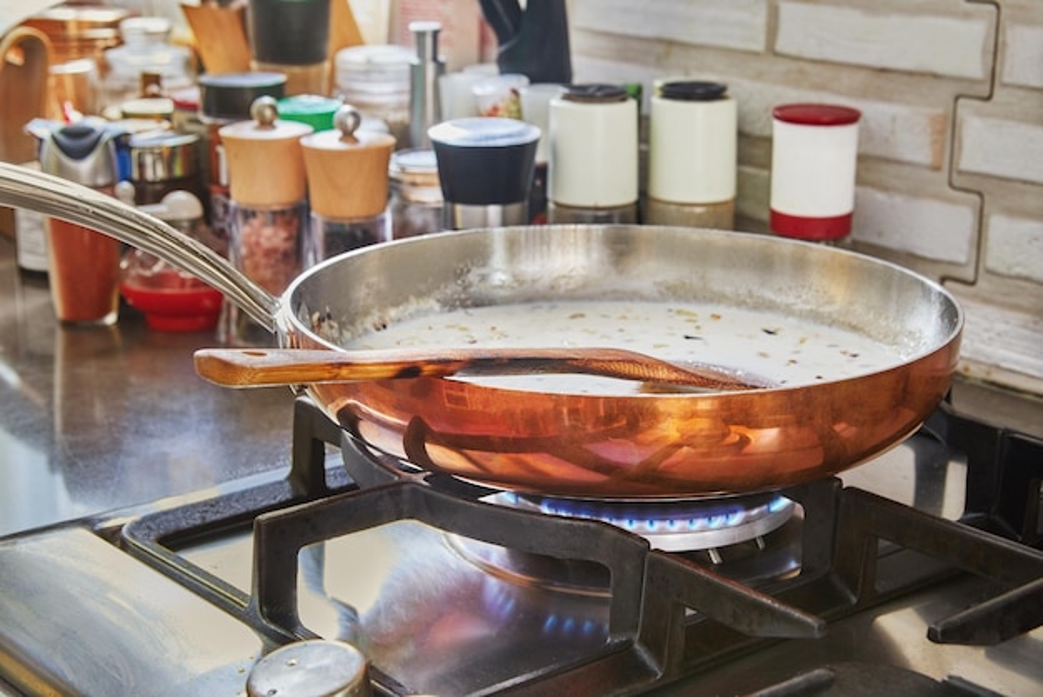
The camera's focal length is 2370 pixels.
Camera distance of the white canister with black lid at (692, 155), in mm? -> Approximately 1517 mm
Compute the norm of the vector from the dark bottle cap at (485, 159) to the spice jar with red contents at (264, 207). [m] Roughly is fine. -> Approximately 0.16 m
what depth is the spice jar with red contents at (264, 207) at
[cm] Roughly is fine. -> Approximately 153 cm
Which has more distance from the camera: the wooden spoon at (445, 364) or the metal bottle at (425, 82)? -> The metal bottle
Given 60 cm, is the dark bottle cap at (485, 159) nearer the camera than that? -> No
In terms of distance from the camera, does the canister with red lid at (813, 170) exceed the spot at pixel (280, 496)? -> Yes
